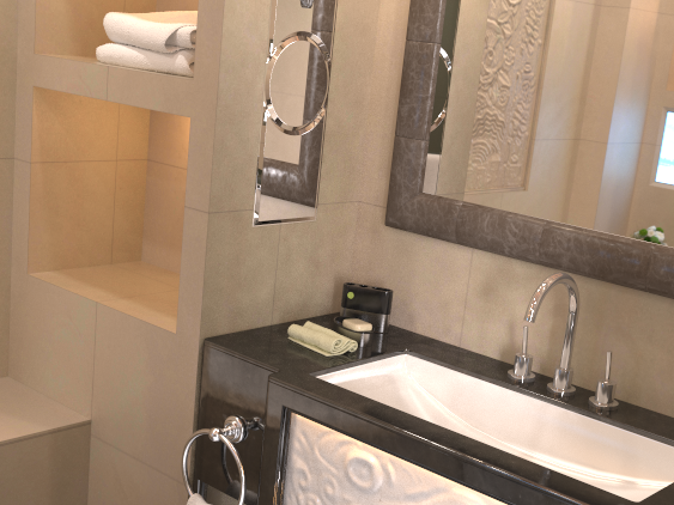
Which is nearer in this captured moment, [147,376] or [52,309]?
[147,376]

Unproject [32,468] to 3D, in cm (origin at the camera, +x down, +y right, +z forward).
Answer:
(52, -74, 255)

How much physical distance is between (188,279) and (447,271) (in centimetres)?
60

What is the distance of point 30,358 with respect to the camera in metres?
2.81

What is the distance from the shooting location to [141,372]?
249 cm

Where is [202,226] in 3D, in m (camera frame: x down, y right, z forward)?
(-0.06, -0.29, 2.30)

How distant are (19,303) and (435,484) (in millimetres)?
1396

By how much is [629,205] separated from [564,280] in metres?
0.21

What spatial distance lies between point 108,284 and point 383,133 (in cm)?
82

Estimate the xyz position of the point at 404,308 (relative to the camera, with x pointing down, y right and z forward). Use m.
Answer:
(0.14, 0.16, 2.59)

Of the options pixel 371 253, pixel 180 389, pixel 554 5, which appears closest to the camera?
pixel 554 5

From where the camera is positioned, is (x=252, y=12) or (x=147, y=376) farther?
(x=147, y=376)

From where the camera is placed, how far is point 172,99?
2332 millimetres

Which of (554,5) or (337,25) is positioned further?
(337,25)

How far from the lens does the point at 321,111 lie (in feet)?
8.15

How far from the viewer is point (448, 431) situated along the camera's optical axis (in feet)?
6.36

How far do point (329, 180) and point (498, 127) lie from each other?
0.44 m

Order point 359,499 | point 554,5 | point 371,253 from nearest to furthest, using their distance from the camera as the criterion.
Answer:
point 359,499 → point 554,5 → point 371,253

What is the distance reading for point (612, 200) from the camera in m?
2.18

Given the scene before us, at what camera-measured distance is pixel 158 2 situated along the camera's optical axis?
9.54 feet

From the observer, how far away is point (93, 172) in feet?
9.43

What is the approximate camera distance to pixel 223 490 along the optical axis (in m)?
2.34

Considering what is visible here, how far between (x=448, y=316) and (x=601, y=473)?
1.85 ft
